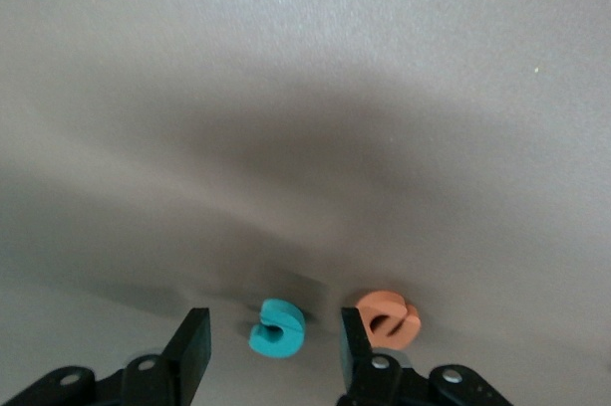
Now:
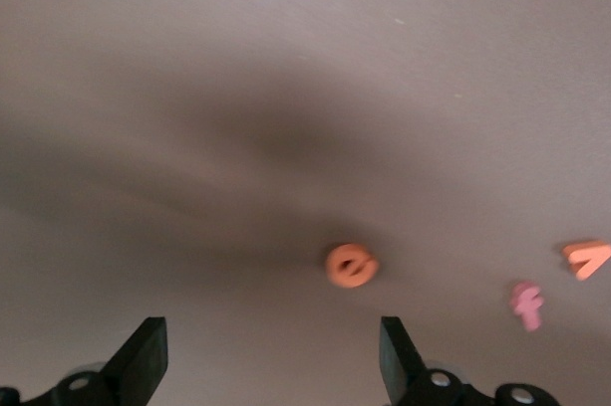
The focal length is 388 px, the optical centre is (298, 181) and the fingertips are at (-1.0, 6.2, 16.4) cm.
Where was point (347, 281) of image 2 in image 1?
[384, 343]
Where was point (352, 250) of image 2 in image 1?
[386, 300]
